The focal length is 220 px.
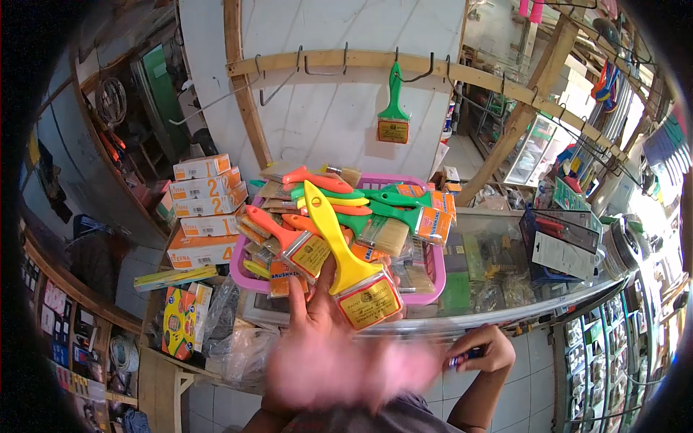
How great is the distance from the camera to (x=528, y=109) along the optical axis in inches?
15.26

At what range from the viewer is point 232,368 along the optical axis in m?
0.39

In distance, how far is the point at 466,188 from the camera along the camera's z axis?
2.338ft

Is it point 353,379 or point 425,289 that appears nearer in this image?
point 353,379

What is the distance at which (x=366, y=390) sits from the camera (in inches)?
8.14

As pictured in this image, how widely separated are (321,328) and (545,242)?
61.0 centimetres

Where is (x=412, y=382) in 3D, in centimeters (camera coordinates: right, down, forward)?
(6.9, 20.8, 22.4)

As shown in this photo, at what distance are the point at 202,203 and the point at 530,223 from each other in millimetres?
1001

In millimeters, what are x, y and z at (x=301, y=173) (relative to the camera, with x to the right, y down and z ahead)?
(-110, -94, 417)

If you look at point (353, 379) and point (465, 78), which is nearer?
point (353, 379)

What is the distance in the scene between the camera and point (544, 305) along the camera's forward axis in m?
0.45

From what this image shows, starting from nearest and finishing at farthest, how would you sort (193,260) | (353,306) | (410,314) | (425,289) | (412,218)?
(353,306) → (425,289) → (412,218) → (193,260) → (410,314)

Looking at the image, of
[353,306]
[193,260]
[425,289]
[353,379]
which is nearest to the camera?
[353,379]

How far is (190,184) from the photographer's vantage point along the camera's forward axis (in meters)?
0.51

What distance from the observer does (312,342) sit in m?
0.22

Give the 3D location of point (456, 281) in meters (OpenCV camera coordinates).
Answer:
(0.322, 0.196, 0.663)

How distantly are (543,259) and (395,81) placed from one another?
58.1 centimetres

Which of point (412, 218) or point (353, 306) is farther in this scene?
point (412, 218)

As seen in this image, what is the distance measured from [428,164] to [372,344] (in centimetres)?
52.5

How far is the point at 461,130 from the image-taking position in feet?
9.72

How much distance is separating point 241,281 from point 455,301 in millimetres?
615

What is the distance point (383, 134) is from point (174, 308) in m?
0.71

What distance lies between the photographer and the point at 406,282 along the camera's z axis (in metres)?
0.36
